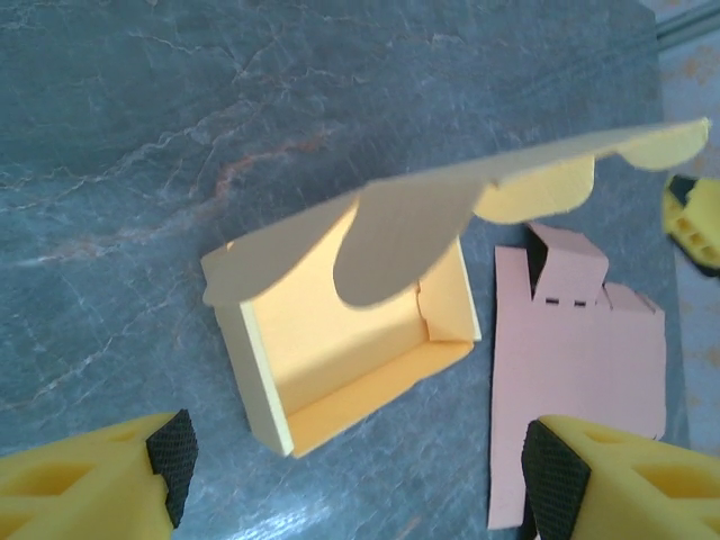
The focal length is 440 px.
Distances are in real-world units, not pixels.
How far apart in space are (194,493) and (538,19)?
0.500 m

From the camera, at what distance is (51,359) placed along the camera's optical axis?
190 millimetres

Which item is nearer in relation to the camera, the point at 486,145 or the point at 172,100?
the point at 172,100

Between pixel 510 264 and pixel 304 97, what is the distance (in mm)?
222

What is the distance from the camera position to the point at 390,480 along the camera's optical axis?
29.8 centimetres

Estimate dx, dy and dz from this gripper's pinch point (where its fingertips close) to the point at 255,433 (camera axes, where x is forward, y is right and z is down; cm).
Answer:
(14.2, -5.4, 5.2)

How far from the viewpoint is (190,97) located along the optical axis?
23.1 centimetres

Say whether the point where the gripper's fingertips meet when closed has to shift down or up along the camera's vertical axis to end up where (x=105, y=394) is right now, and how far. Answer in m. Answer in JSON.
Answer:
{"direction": "down", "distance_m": 0.022}

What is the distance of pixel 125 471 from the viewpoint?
0.068 metres

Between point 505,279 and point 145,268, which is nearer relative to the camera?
point 145,268

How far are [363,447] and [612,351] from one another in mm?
323

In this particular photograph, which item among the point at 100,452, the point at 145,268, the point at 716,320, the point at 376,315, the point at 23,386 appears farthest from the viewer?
the point at 716,320

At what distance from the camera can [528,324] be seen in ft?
1.257

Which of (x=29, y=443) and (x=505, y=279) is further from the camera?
(x=505, y=279)

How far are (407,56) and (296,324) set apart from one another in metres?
0.215

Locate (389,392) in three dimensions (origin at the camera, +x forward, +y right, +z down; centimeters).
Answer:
(26.2, 2.1, 7.2)

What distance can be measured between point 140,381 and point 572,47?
52.4 centimetres

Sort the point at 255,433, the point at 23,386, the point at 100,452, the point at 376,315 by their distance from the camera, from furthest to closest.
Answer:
1. the point at 376,315
2. the point at 255,433
3. the point at 23,386
4. the point at 100,452

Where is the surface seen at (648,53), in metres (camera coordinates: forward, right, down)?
(0.606, 0.407, -0.301)

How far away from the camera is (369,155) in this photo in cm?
30.1

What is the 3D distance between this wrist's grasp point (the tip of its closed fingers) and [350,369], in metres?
0.190

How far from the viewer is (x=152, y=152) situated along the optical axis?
0.219m

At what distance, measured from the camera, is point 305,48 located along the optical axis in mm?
275

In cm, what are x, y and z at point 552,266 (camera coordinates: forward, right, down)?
(38.6, 17.3, -0.4)

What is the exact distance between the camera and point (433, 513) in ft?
1.051

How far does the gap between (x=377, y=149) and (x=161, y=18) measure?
0.148 meters

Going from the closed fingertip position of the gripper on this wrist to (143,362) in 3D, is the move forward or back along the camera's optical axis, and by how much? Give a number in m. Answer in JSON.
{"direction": "forward", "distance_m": 0.118}
